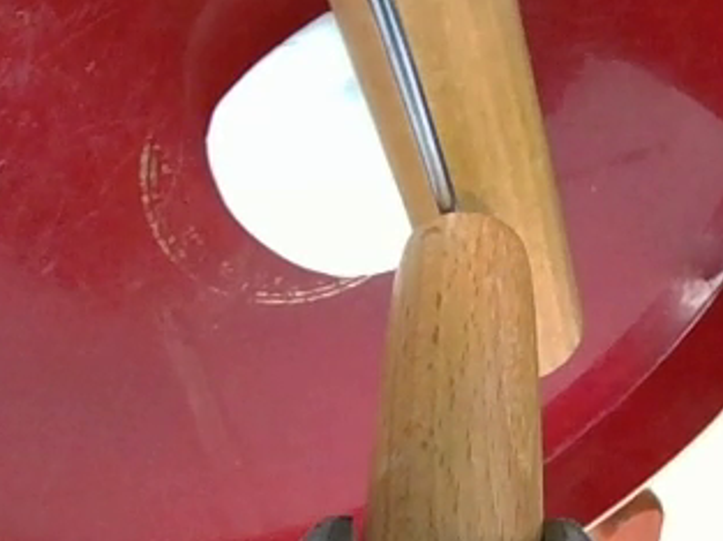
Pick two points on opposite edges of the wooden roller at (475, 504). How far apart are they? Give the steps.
Actual size ≈ 2.4 cm
Edges: (368, 503), (541, 506)
Size in pixels = √((541 − 368)² + (506 − 503)²) = 173 px
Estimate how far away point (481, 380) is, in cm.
14.9
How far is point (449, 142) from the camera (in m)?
0.17
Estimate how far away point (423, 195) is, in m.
0.18
